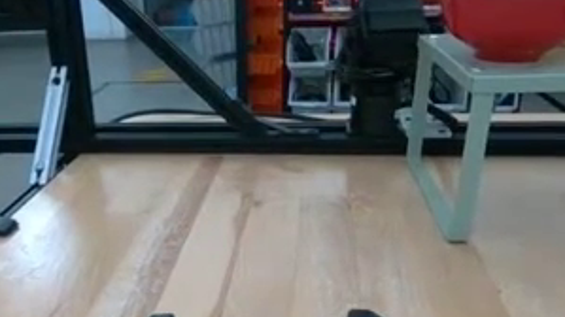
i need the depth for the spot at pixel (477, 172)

approximately 49.5 cm

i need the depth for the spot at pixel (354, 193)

approximately 62.1 cm

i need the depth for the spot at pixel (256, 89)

approximately 266.3 cm

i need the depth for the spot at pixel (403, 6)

approximately 69.5 cm

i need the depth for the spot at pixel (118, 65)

approximately 275.9 cm

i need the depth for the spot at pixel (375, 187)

approximately 63.3 cm

